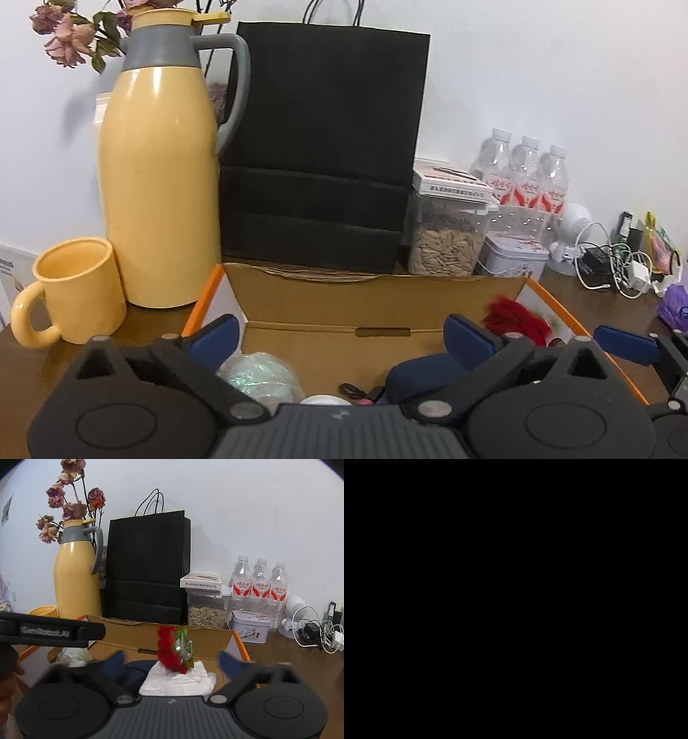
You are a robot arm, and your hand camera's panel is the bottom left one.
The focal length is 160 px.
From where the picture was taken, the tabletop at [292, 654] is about 322mm away.
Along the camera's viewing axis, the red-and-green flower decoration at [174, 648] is 135mm out.
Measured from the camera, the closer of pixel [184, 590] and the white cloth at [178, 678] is the white cloth at [178, 678].
